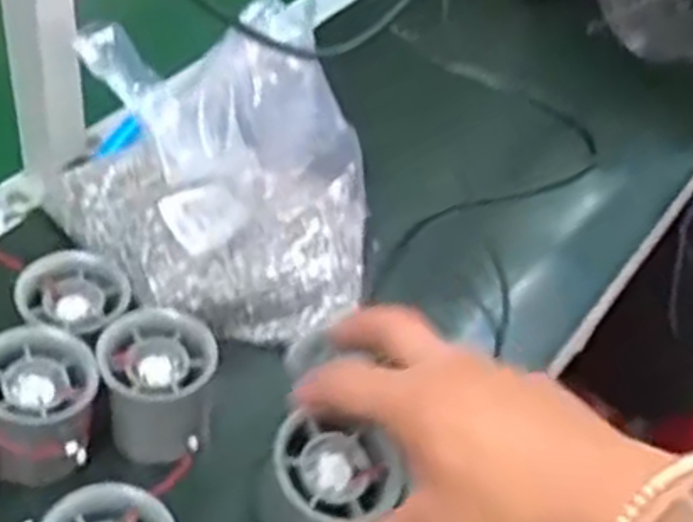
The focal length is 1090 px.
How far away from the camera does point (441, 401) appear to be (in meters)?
0.443

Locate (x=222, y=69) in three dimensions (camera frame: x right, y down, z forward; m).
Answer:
(-0.066, -0.102, 0.575)

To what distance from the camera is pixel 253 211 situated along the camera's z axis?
23.52 inches

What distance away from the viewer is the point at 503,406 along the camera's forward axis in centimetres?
45.1

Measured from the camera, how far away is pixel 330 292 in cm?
59.3

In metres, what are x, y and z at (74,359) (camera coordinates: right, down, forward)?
(-0.129, 0.047, 0.509)

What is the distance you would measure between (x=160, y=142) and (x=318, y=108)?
0.306 feet

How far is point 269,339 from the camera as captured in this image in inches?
23.33

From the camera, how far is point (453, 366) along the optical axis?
0.467 metres

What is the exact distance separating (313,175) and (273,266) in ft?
0.221

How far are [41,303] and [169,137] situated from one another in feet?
0.374

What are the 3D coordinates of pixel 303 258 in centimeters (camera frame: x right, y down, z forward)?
(-2.4, -0.2, 59.5)

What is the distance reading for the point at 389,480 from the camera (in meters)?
0.484

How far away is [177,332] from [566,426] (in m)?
0.191

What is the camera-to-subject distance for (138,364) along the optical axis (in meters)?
0.520

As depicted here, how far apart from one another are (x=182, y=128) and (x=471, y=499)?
0.264 m

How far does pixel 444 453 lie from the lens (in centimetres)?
43.0

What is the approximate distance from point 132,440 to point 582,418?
0.215 meters
